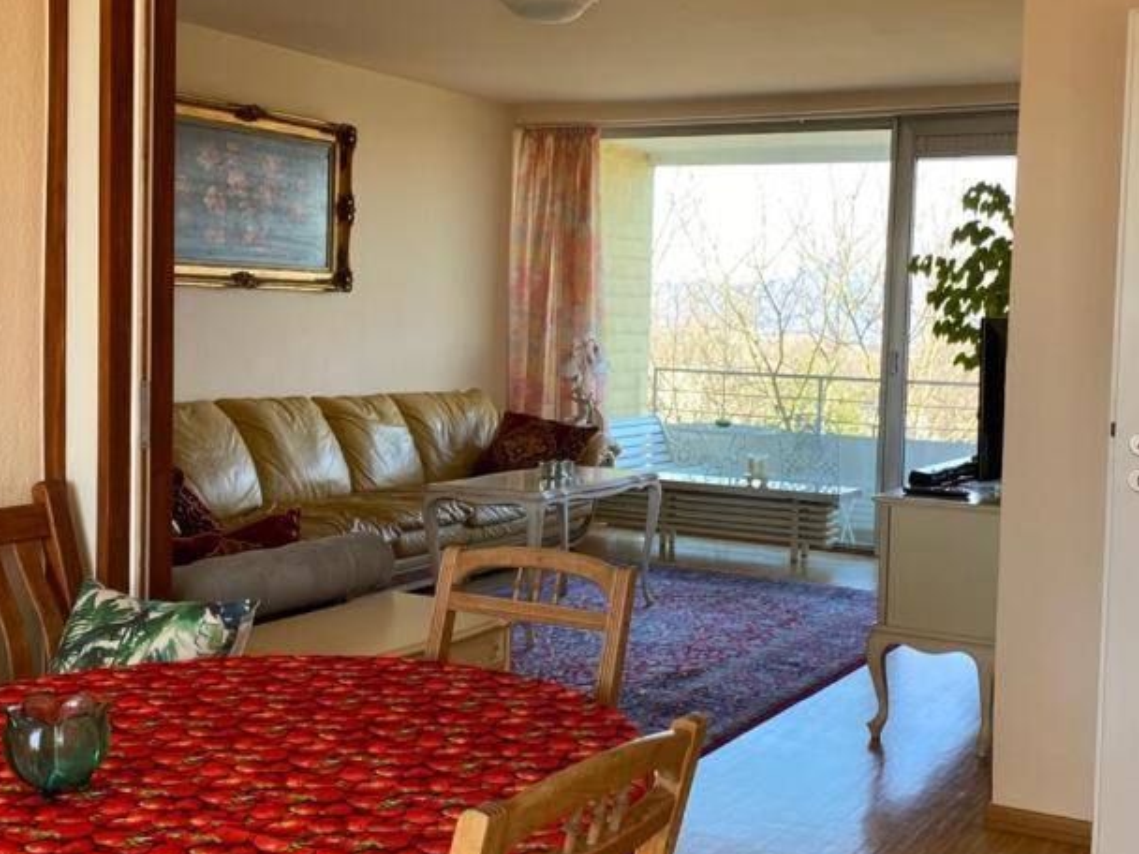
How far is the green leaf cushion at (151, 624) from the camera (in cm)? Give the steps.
Edges: (62, 630), (253, 613)
Physical size ≈ 34.0 cm
Size in pixels = √((253 - 62)² + (630 - 613)²) = 192 px
Focal length ≈ 1480 px
Distance from the camera = focal length · physical size / size in pixels = 1480 · 34.0 / 192 = 262.1 cm
